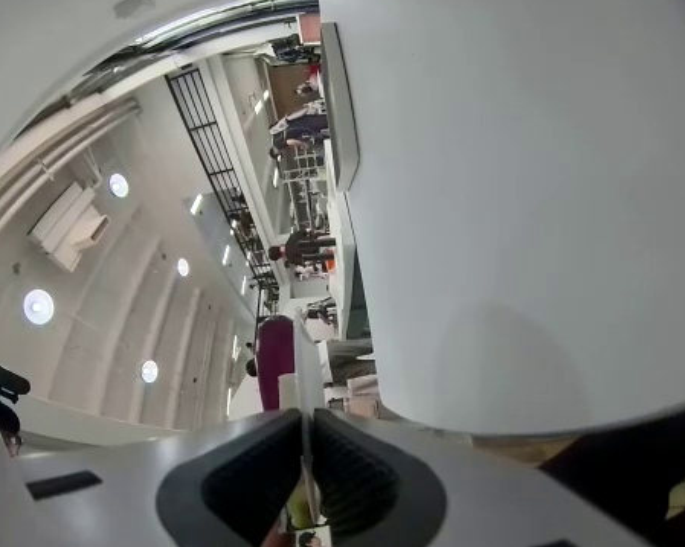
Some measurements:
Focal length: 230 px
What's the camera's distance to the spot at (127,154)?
About 12.0 feet from the camera.
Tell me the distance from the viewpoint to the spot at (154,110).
I'd estimate 11.4 feet.
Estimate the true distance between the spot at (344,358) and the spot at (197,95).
Best guess: 19.0 feet.
